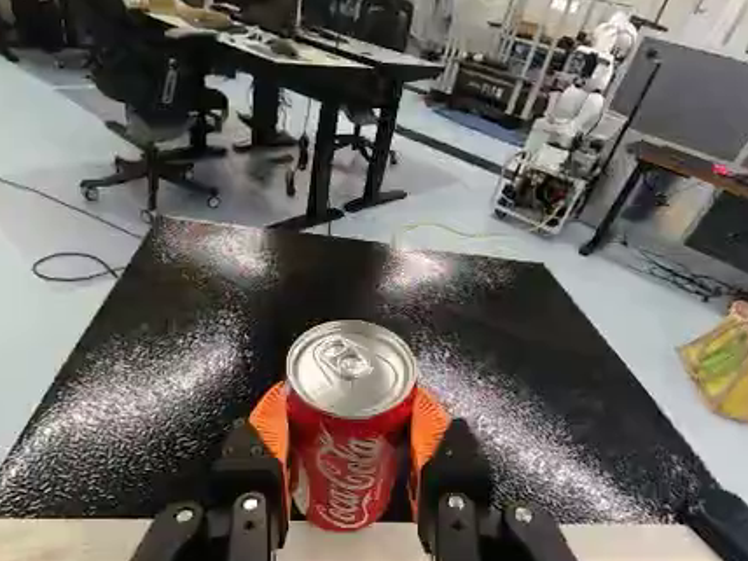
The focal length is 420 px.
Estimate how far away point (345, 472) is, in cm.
14.4
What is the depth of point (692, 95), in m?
2.453
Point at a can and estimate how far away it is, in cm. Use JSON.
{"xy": [352, 369], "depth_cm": 14.0}
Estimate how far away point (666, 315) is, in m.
2.260
